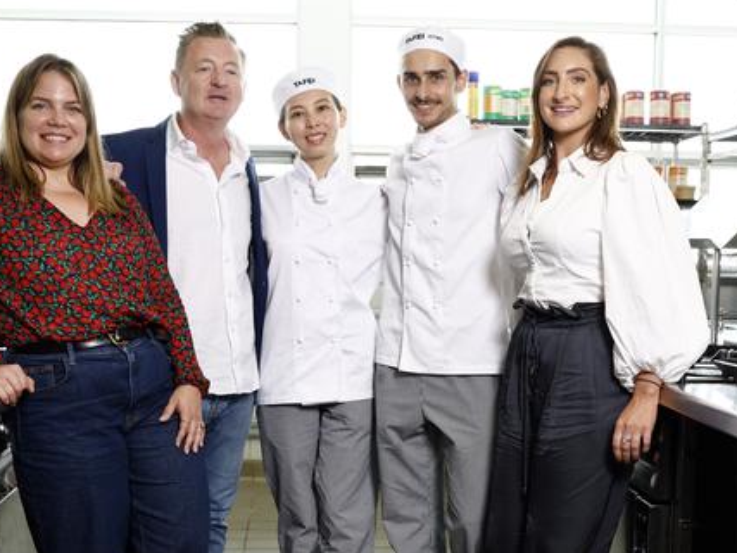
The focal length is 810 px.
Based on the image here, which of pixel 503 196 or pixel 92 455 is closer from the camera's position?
pixel 92 455

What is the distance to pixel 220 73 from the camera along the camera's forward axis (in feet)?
5.62

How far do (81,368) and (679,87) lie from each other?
4.51 meters

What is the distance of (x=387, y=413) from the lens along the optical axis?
177 centimetres

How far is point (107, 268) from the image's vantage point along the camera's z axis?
51.8 inches

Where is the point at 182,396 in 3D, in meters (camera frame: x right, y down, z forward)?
(-0.34, 0.22, 1.45)

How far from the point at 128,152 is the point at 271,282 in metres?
0.41

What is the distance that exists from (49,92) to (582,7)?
13.9 ft

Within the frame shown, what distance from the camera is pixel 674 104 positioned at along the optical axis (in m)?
3.67

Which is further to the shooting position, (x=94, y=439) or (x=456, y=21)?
(x=456, y=21)

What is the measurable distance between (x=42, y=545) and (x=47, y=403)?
241mm

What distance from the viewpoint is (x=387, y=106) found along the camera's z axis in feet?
16.0

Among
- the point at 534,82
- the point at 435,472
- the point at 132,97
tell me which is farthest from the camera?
the point at 132,97

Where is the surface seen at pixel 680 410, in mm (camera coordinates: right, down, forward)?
(545, 234, 1437)

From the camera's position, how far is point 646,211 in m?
1.38

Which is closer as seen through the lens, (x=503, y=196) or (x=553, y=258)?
(x=553, y=258)

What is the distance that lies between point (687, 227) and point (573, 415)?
142 cm

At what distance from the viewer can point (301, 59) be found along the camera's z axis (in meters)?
4.58

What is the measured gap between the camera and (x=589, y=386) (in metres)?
1.42

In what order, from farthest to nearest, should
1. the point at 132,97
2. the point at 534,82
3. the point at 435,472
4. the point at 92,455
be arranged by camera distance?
the point at 132,97 → the point at 435,472 → the point at 534,82 → the point at 92,455

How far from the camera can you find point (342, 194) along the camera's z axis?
179cm

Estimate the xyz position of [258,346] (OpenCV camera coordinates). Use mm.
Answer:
(-246, 156, 1799)

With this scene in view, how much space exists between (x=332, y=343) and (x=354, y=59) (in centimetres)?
339
